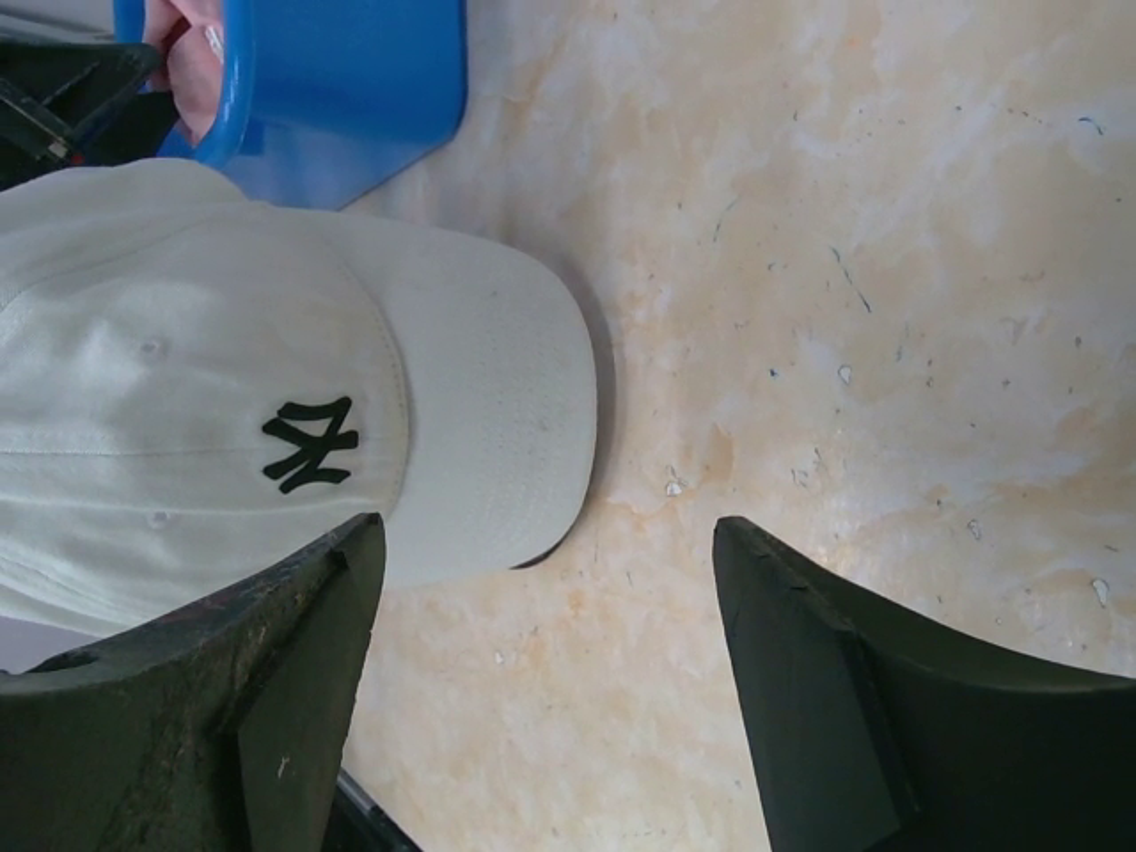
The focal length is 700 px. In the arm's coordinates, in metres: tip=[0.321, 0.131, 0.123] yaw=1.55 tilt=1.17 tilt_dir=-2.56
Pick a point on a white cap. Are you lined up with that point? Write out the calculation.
White cap: at (180, 428)
Going straight down, the gripper lands at: (838, 496)
Offset right in the image: about -0.116 m
Offset up in the image: about 0.020 m
Image right, in the arm's axes = (cos(yaw), sin(yaw)) = (cos(1.55), sin(1.55)) = (0.021, 1.000)
Image up, in the arm's axes = (-sin(yaw), cos(yaw)) = (-1.000, 0.021)
Move = offset right * image right + offset up * image up = -0.116 * (0.021, 1.000) + 0.020 * (-1.000, 0.021) = (-0.022, -0.116) m
Target = tip + move = (0.321, 0.131) + (-0.022, -0.116) = (0.299, 0.015) m
Length of the move = sqrt((-0.022)^2 + (-0.116)^2) = 0.118 m
Lined up (within 0.02 m)? 0.118 >= 0.02, so no
